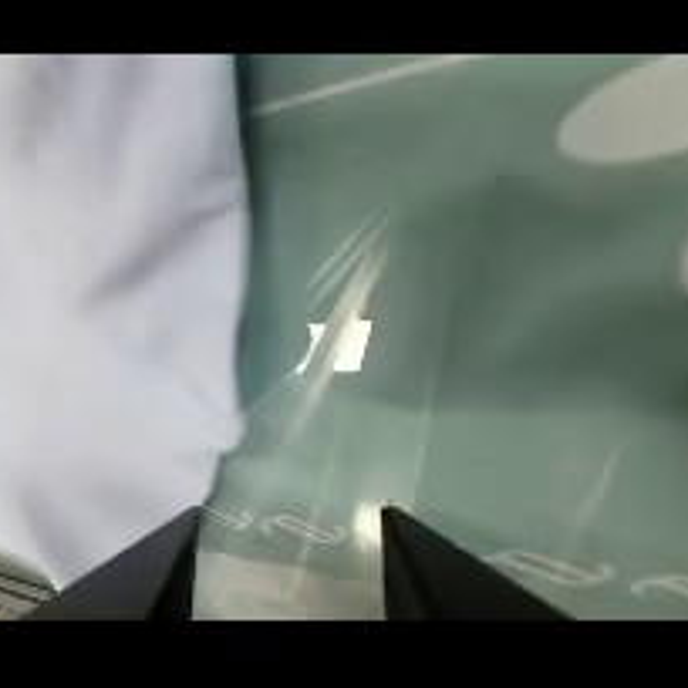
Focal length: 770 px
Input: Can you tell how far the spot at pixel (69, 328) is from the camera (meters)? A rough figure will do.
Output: Looks like 0.22 meters.
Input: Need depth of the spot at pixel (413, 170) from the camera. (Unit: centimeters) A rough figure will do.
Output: Depth: 14 centimeters.
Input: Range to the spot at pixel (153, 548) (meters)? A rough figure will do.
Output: That's 0.16 meters.
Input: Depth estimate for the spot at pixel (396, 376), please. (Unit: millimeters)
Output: It's about 176 millimeters away.
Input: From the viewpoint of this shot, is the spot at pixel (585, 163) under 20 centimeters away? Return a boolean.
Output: true
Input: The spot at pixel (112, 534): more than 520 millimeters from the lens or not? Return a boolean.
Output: false
